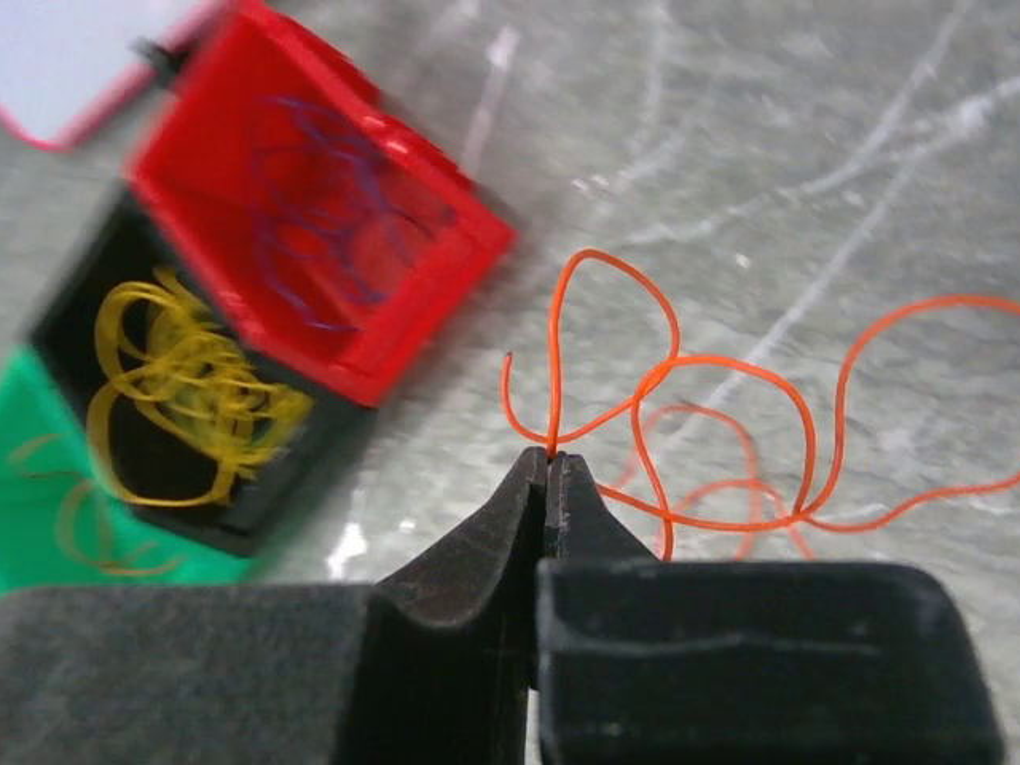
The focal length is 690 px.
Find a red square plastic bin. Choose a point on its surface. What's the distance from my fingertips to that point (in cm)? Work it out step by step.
Where the fingertips would meet: pixel (556, 466), depth: about 14.9 cm
Red square plastic bin: pixel (329, 223), depth: about 41.1 cm
Ahead = object depth - fingertip depth = 41.1 - 14.9 = 26.2 cm
Right of the fingertips: about -14.6 cm
Down from the fingertips: about -11.1 cm
Distance = sqrt(ahead^2 + right^2 + down^2) = sqrt(26.2^2 + (-14.6)^2 + (-11.1)^2) = 32.0 cm
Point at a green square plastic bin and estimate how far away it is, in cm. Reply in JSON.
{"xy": [0, 506], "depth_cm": 43.4}
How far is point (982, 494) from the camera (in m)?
0.28
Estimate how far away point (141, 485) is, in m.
0.37
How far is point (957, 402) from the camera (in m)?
0.29
